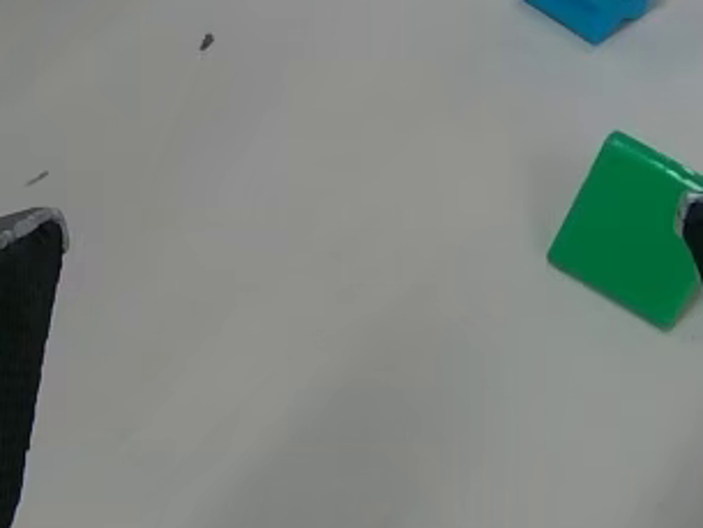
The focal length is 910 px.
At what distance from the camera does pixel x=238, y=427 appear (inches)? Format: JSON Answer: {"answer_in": 6.8}
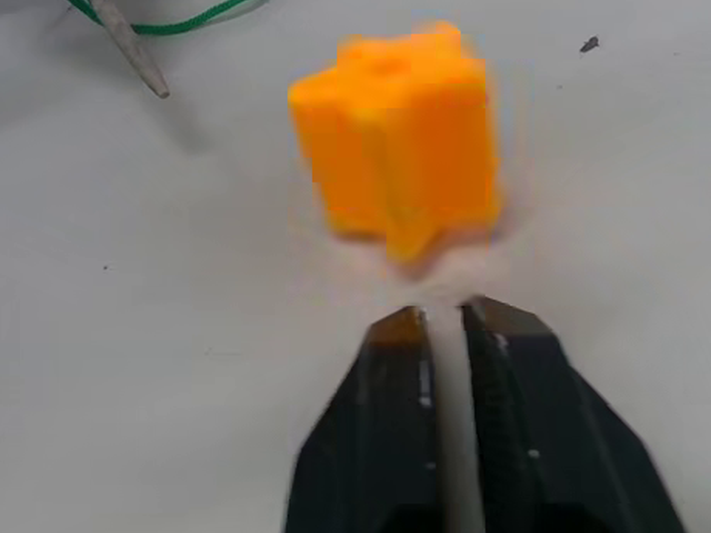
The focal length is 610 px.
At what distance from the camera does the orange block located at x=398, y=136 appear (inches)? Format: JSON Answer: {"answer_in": 3.7}
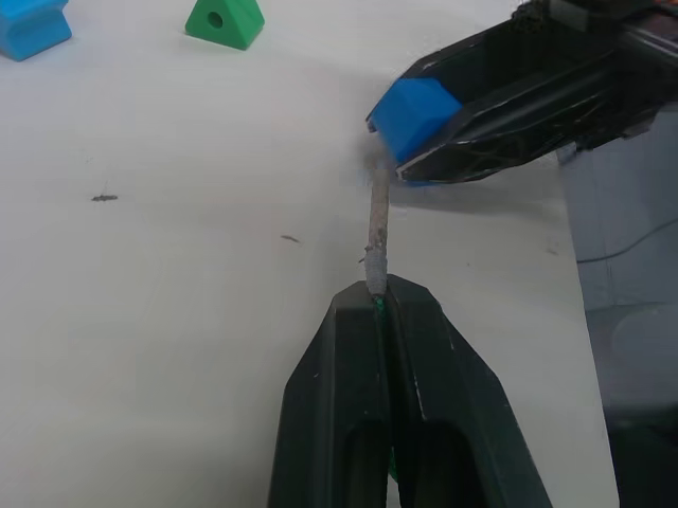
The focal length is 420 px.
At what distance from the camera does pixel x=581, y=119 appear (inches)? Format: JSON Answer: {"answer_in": 5.2}
